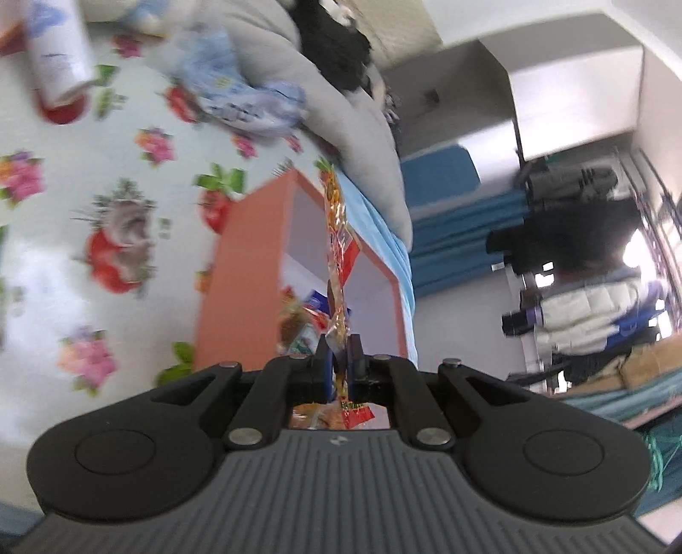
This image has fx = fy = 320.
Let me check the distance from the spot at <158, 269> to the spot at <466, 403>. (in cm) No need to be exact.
31
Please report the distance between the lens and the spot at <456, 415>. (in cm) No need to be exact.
8
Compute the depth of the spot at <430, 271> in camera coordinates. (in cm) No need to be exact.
245
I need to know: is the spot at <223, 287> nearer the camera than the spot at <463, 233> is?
Yes
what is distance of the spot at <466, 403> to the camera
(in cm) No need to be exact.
7
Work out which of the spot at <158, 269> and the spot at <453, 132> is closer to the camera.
spot at <158, 269>
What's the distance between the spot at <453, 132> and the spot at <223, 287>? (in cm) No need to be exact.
193
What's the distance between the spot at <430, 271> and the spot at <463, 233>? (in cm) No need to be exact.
40
